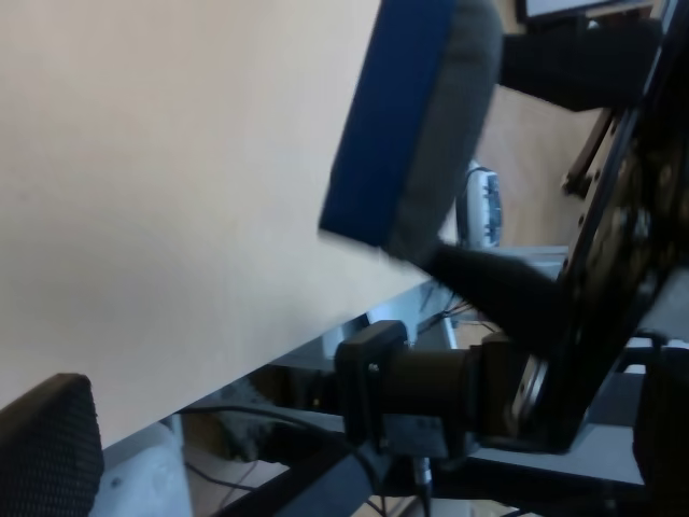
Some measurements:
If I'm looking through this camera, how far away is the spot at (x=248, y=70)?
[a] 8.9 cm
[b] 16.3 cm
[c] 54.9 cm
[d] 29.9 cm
c
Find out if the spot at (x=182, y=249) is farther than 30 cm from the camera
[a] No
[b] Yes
b
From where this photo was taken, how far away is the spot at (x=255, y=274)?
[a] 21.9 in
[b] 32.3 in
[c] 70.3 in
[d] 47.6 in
a
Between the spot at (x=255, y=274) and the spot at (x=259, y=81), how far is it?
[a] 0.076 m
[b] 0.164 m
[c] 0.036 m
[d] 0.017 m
b
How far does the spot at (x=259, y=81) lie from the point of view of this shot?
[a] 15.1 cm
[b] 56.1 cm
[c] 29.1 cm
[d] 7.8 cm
b
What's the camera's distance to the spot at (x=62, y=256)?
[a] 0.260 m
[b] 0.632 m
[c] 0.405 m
c
